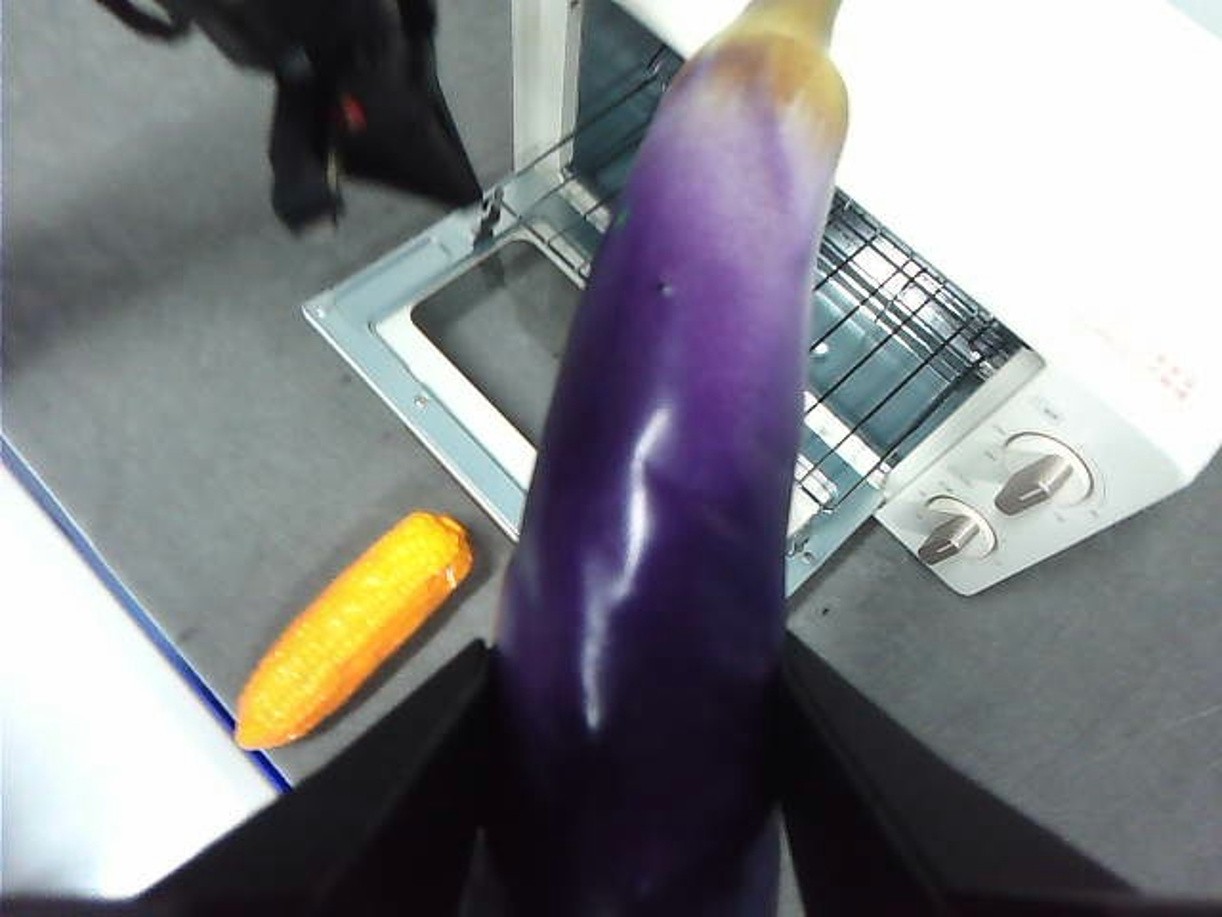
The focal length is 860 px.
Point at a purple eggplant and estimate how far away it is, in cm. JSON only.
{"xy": [688, 423], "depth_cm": 9.9}
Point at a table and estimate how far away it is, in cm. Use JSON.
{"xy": [193, 383], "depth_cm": 48.3}
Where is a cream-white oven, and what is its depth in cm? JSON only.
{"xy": [1070, 191], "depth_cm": 34.6}
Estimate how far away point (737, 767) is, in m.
0.096
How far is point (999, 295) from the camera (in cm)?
32.2
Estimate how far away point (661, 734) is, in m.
0.092
